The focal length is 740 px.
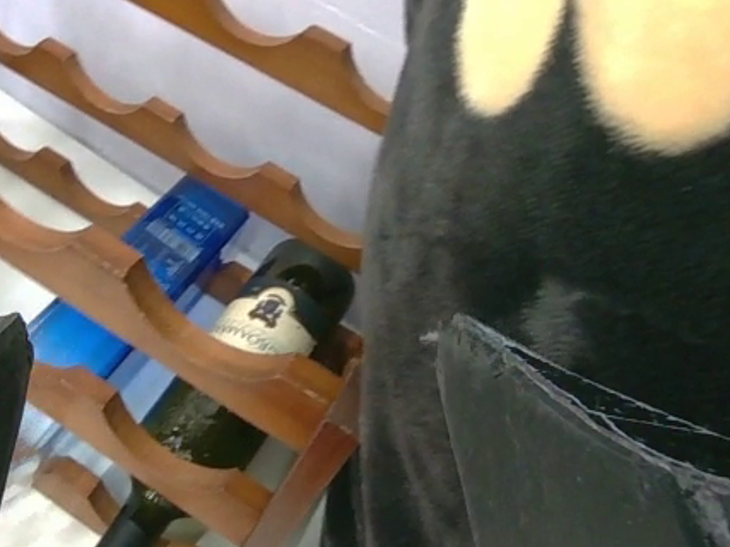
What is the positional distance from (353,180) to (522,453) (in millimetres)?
457

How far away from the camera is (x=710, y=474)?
76 millimetres

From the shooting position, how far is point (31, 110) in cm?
66.0

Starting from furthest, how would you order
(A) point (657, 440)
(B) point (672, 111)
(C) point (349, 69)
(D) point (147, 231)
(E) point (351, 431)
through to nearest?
1. (D) point (147, 231)
2. (C) point (349, 69)
3. (E) point (351, 431)
4. (B) point (672, 111)
5. (A) point (657, 440)

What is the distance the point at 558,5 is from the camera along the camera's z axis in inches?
5.63

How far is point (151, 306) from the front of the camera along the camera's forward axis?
11.14 inches

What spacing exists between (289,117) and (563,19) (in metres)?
0.424

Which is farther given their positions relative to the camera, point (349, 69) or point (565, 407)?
point (349, 69)

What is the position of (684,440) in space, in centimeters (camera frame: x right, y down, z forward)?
(3.6, 1.9, 9.2)

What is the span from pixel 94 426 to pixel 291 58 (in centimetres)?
23.3

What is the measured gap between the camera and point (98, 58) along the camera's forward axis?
1.967ft

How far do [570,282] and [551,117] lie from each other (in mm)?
31

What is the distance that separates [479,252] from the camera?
0.167 metres

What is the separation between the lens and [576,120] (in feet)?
0.461

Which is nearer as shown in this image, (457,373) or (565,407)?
(565,407)

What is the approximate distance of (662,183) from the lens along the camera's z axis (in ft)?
0.429

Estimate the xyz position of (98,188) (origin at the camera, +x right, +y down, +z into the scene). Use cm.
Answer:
(-23.7, -7.5, 62.8)

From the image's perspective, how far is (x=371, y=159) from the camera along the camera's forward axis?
0.537 metres

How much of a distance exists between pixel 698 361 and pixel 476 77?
72 millimetres

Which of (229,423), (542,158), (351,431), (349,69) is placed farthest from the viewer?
(229,423)

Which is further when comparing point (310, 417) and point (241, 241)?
point (241, 241)

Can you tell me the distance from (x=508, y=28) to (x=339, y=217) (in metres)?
0.430

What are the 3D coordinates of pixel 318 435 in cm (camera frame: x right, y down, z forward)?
(-1.9, 6.2, 29.0)
